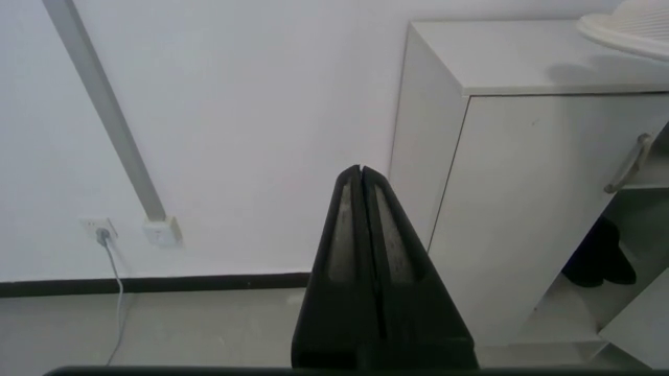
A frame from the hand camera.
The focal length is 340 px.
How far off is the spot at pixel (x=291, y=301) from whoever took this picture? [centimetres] 97.8 cm
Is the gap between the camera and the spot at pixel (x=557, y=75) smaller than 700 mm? yep
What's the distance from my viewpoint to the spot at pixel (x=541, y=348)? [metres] 0.867 m
